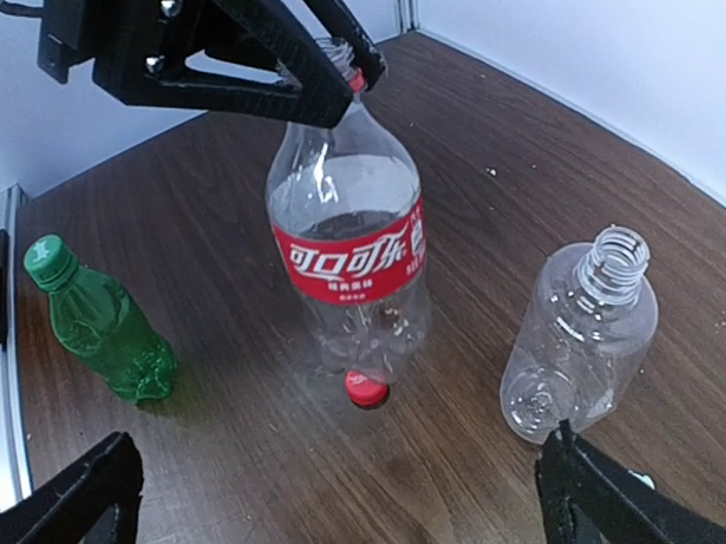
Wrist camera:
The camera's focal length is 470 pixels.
- The gripper stays where it is. In which sideways direction in the picture should the green cap at (51, 263) be moved to line up with it?
- Right
- Hey, if I nudge the gripper 300mm forward, are the fingertips going to end up past the green translucent plastic bottle? Write 1 for yes and 0 for no.
- 1
- Which lateral direction decreases the gripper's distance from the green translucent plastic bottle?
- Left
